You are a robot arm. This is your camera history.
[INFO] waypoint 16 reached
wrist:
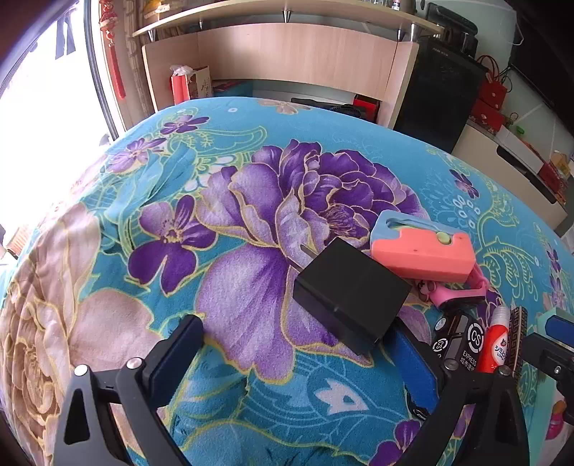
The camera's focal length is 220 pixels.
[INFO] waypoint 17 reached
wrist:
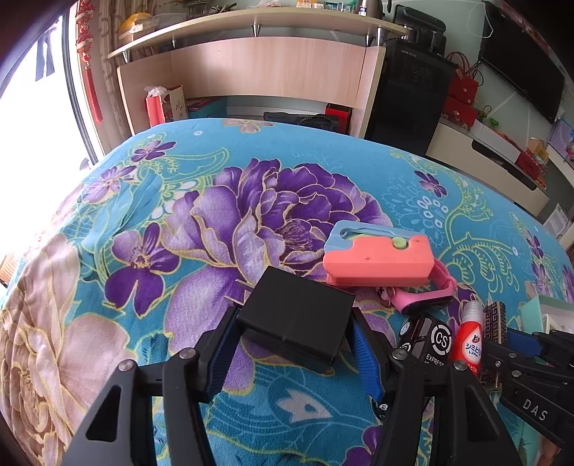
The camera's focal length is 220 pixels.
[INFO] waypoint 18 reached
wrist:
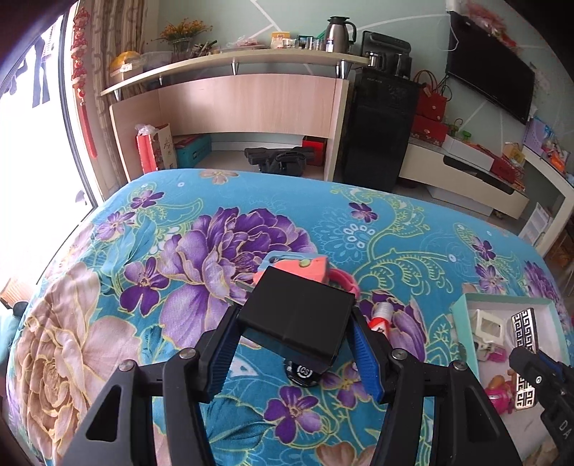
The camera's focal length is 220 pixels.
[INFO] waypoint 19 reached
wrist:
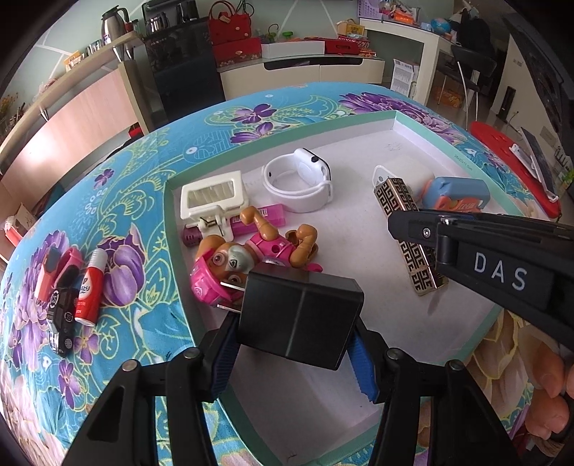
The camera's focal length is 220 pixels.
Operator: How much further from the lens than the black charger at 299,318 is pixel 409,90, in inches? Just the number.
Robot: 40.7
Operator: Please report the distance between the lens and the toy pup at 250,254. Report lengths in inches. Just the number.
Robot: 4.8
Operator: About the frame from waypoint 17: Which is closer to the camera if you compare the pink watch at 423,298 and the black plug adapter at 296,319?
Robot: black plug adapter
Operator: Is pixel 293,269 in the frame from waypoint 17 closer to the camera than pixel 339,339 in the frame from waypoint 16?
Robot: nope
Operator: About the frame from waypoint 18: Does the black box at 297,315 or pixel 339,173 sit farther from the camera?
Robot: pixel 339,173
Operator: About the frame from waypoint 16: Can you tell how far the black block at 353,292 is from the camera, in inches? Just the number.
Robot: 4.0
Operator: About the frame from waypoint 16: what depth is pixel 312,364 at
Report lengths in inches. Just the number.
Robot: 4.1
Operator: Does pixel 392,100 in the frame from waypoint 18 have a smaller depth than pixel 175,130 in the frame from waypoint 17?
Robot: nope
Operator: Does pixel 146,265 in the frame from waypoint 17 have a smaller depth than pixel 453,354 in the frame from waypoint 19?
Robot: nope
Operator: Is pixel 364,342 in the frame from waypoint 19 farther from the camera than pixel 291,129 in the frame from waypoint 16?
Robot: nope
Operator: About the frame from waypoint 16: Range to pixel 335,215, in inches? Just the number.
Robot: 6.3
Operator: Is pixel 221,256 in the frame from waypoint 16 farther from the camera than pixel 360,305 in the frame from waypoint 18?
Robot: nope
